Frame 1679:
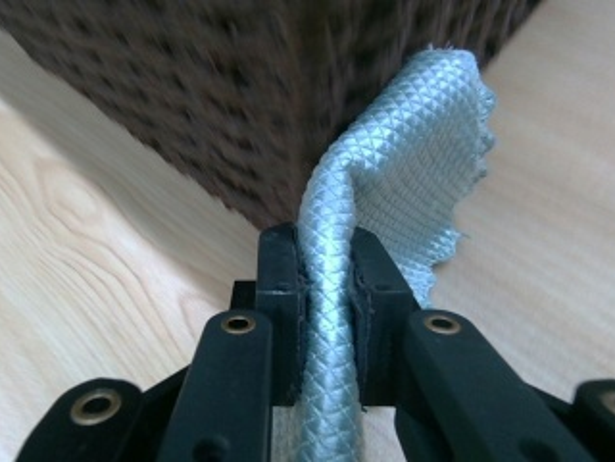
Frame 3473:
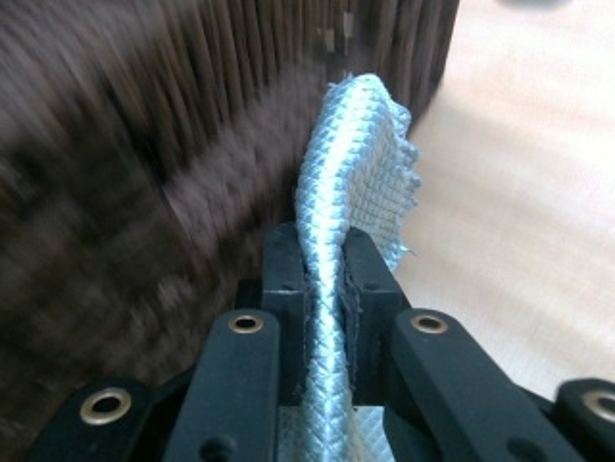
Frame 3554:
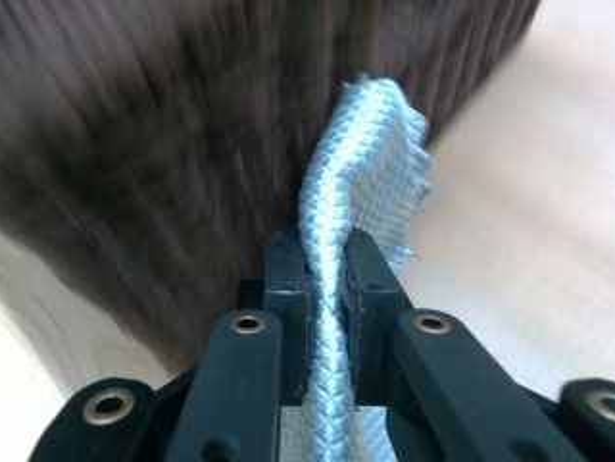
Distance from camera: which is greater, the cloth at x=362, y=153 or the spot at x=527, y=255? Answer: The spot at x=527, y=255.
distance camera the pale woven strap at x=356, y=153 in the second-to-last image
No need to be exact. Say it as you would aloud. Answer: One hundred six millimetres.
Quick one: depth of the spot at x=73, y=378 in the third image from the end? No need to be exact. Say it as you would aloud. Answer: One hundred thirty-six millimetres.
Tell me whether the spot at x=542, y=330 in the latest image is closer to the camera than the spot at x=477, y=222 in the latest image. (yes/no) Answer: Yes.
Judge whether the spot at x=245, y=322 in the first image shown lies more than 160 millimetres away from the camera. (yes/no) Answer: No.
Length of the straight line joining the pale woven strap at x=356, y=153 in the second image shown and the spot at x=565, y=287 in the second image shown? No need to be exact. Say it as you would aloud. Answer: One hundred eleven millimetres.
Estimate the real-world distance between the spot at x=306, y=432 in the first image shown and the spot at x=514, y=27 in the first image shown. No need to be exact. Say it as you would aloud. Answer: Two hundred five millimetres.
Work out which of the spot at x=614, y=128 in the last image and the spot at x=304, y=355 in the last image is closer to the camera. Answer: The spot at x=304, y=355 in the last image.
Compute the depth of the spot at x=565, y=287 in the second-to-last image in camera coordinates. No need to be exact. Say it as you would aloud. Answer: One hundred sixty-four millimetres.
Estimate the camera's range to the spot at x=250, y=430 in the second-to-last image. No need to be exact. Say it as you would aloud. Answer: Forty-nine millimetres.
